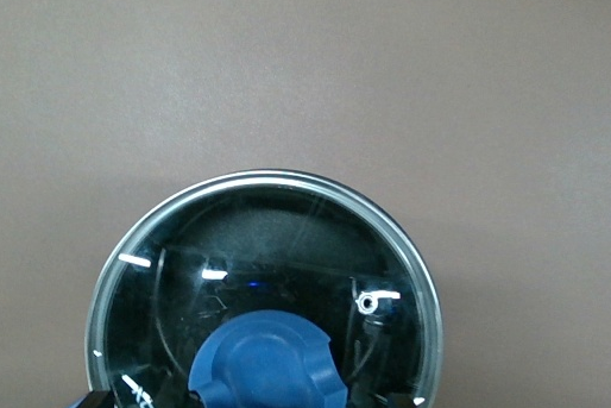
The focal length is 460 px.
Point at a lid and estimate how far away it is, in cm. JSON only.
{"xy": [273, 382], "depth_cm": 18.4}
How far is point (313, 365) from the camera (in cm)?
18.4
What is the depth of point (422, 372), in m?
0.241
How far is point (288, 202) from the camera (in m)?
0.259
